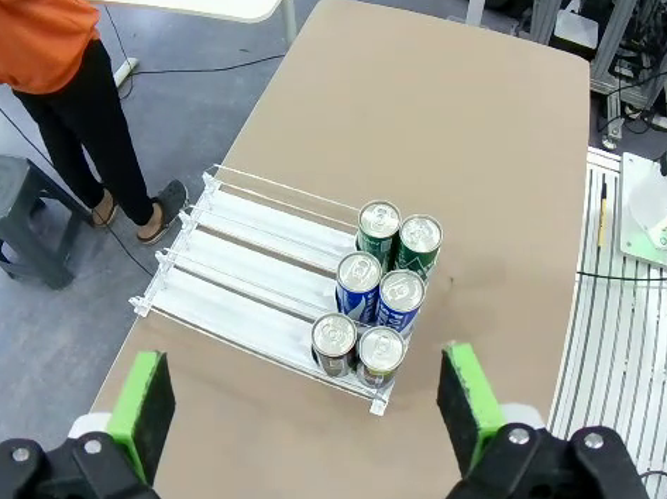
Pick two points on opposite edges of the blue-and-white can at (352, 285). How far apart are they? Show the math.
Actual size ~ 4.8 cm
Edge pixels: (337, 284), (379, 289)
Size in the image = sqrt((379 - 337)**2 + (289 - 284)**2) = 42 px
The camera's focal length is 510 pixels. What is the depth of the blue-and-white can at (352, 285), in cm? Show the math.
Distance = focal length * actual size / size in the image = 510 * 4.8 / 42 = 58.3 cm
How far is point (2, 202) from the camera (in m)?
1.42
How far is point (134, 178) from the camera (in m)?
1.47
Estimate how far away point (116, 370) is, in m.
0.66
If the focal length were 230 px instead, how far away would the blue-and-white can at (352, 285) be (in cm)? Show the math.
Distance = focal length * actual size / size in the image = 230 * 4.8 / 42 = 26.3 cm
